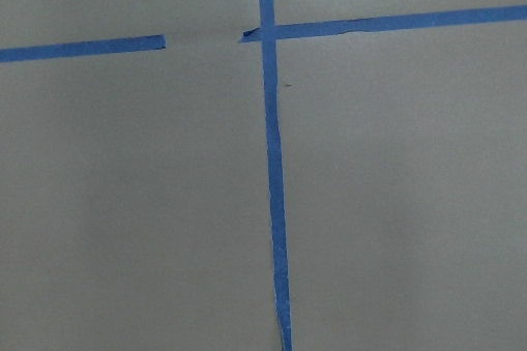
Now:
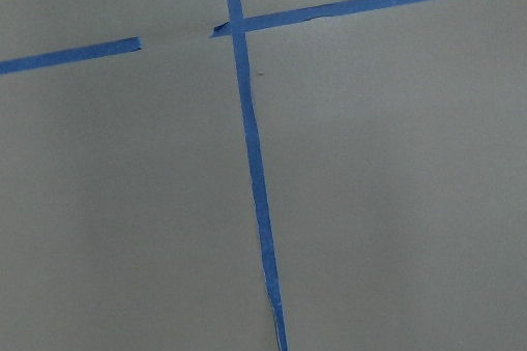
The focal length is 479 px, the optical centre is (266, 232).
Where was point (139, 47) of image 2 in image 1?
[163, 45]
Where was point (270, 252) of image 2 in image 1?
[283, 271]
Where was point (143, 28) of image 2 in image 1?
[169, 26]
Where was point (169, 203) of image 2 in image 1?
[181, 211]
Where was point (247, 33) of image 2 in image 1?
[278, 41]
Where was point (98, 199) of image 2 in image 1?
[107, 201]
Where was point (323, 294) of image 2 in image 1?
[335, 320]
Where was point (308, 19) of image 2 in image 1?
[342, 32]
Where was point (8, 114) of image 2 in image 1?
[19, 104]
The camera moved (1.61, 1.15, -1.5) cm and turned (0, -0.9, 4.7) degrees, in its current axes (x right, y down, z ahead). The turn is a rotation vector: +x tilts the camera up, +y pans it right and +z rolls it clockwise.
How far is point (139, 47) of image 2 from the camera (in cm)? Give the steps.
In image 1: (163, 45)
Lens distortion: small
Corrected for the turn = (163, 45) rotated by (0, 0.9, -4.7) degrees = (156, 54)
Disparity in x = 156 - 139 = 17 px
Pixels from centre = 156 - 266 = -110 px
Depth = (focal length * move right - pixels from centre * move ahead) / disparity = (479 * 1.61 - (-110) * (-1.5)) / 17 = (771.19 - 165) / 17 = 606.19 / 17 = 35.7 cm
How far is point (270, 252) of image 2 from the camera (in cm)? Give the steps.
In image 1: (283, 271)
Lens distortion: small
Corrected for the turn = (283, 271) rotated by (0, 0.9, -4.7) degrees = (294, 269)
Disparity in x = 294 - 270 = 24 px
Pixels from centre = 294 - 266 = 28 px
Depth = (focal length * move right - pixels from centre * move ahead) / disparity = (479 * 1.61 - 28 * (-1.5)) / 24 = (771.19 - (-42)) / 24 = 813.19 / 24 = 33.9 cm
